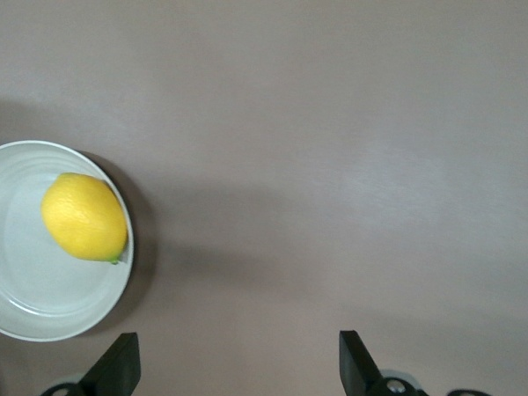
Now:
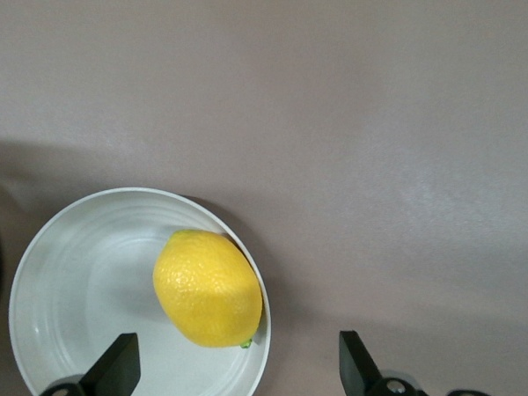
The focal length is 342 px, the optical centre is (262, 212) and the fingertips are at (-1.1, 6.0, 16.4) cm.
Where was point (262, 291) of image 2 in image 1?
[127, 223]
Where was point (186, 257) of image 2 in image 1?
[61, 190]
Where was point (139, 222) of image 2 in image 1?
[47, 169]
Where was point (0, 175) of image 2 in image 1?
out of view
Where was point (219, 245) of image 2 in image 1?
[88, 183]
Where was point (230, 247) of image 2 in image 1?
[99, 187]
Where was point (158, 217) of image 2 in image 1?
[61, 166]
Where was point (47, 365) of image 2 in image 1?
out of view
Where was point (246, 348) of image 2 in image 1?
[115, 264]
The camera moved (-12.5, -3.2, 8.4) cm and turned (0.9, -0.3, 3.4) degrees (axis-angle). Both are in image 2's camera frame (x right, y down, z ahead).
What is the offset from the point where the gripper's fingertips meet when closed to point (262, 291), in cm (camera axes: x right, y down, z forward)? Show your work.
Match in image 1: (127, 223)
Lens distortion: small
With the camera's turn undone = (127, 223) rotated by (-0.9, 0.3, -3.4) degrees = (130, 236)
Shift in x = 130 − 262 = -132 px
Pixels from centre = 130 − 262 = -132 px
Depth = (focal length × move right − pixels from centre × move ahead) ÷ shift = (342 × (-12.5) − (-132) × 8.4) ÷ (-132) = (-4275 − (-1108.8)) ÷ (-132) = -3166.2 ÷ (-132) = 24.0 cm
Right of the camera = (x − centre x) × depth ÷ focal length = (262 − 262) × 24.0 ÷ 342 = 0.0 cm
Down from the camera = (y − centre y) × depth ÷ focal length = (291 − 212) × 24.0 ÷ 342 = 5.5 cm
From the fingertips = (right, down, depth) − fingertips = (0.0, 5.5, 24.0) − (-1.1, 6.0, 16.4) = (1.1, -0.5, 7.6) cm
Between the fingers? no
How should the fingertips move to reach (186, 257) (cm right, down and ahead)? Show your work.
Match in image 1: (61, 190)
Lens distortion: small
With the camera's turn undone = (61, 190) rotated by (-0.9, 0.3, -3.4) degrees = (63, 207)
Shift in x = 63 − 186 = -123 px
Pixels from centre = 63 − 262 = -199 px
Depth = (focal length × move right − pixels from centre × move ahead) ÷ shift = (342 × (-12.5) − (-199) × 8.4) ÷ (-123) = (-4275 − (-1671.6)) ÷ (-123) = -2603.4 ÷ (-123) = 21.2 cm
Right of the camera = (x − centre x) × depth ÷ focal length = (186 − 262) × 21.2 ÷ 342 = -4.7 cm
Down from the camera = (y − centre y) × depth ÷ focal length = (257 − 212) × 21.2 ÷ 342 = 2.8 cm
From the fingertips = (right, down, depth) − fingertips = (-4.7, 2.8, 21.2) − (-1.1, 6.0, 16.4) = (-3.6, -3.2, 4.8) cm
Between the fingers? no
